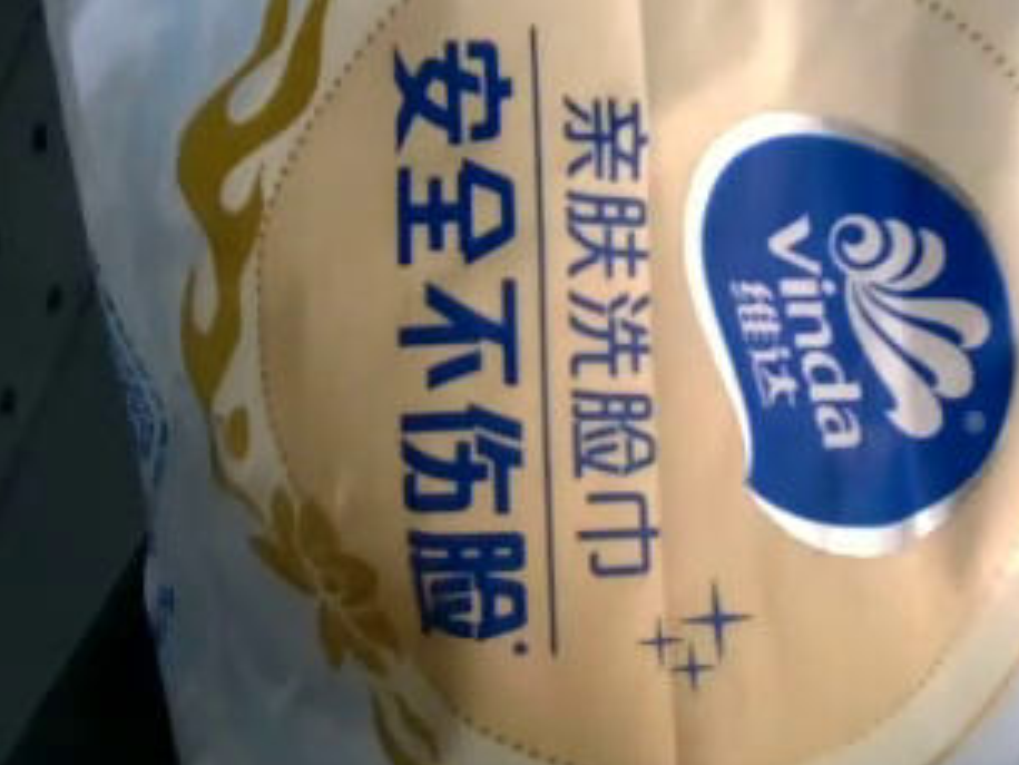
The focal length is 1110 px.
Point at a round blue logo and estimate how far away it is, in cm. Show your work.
Location: (850, 288)
Edges: (797, 119), (921, 531)
Apparent size = √((921 - 797)² + (531 - 119)²) = 430 px
True size ≈ 2.8 cm
Depth = focal length · true size / apparent size = 1110 · 2.8 / 430 = 7.2 cm
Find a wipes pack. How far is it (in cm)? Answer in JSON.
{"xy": [619, 141], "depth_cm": 6.9}
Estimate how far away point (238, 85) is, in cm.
7.1
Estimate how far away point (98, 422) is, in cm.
23.9
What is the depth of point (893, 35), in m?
0.068
